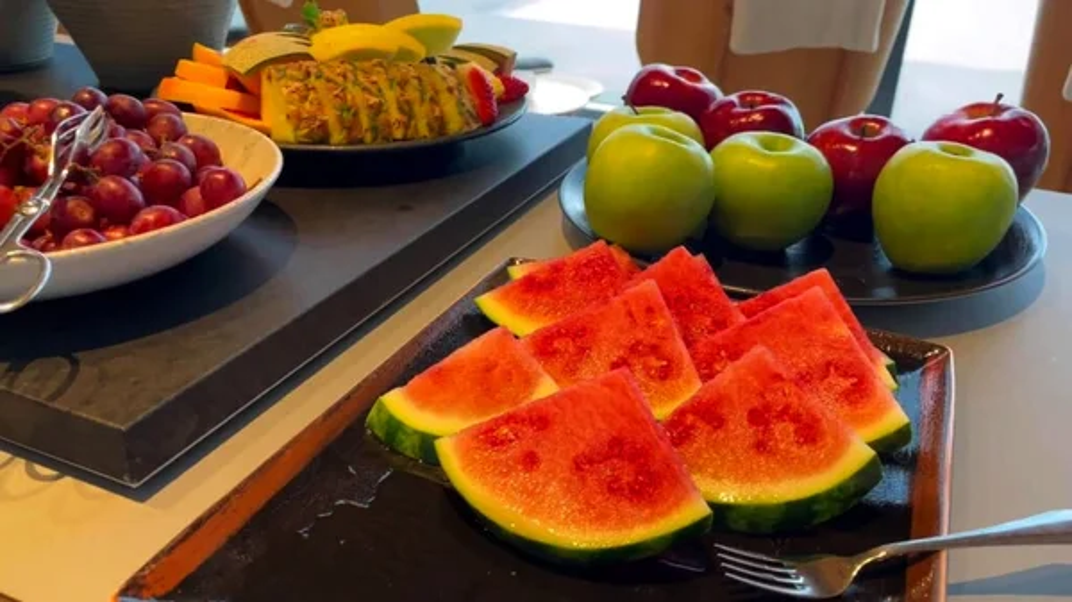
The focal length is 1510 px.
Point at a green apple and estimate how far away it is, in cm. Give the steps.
Location: (942, 206)
Opposite edges: (876, 233), (1015, 177)
Size in pixels = sqrt((1015 - 876)^2 + (233 - 177)^2) = 150 px
True size ≈ 8.2 cm
Depth = focal length * true size / size in pixels = 1510 * 8.2 / 150 = 82.5 cm
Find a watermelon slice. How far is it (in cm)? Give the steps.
Location: (579, 477)
Opposite edges: (436, 449), (704, 502)
Size in pixels = sqrt((704 - 436)^2 + (502 - 449)^2) = 273 px
True size ≈ 11.8 cm
Depth = focal length * true size / size in pixels = 1510 * 11.8 / 273 = 65.3 cm
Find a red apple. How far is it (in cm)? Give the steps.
Location: (856, 165)
Opposite edges: (845, 233), (863, 115)
Size in pixels = sqrt((863 - 845)^2 + (233 - 115)^2) = 119 px
True size ≈ 7.1 cm
Depth = focal length * true size / size in pixels = 1510 * 7.1 / 119 = 90.1 cm
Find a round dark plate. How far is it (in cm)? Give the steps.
Location: (845, 261)
Opposite edges: (567, 218), (1021, 275)
Size in pixels = sqrt((1021 - 567)^2 + (275 - 218)^2) = 458 px
True size ≈ 26.0 cm
Depth = focal length * true size / size in pixels = 1510 * 26.0 / 458 = 85.7 cm
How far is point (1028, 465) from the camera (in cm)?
72.1
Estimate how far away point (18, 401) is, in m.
0.679
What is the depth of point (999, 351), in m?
0.815
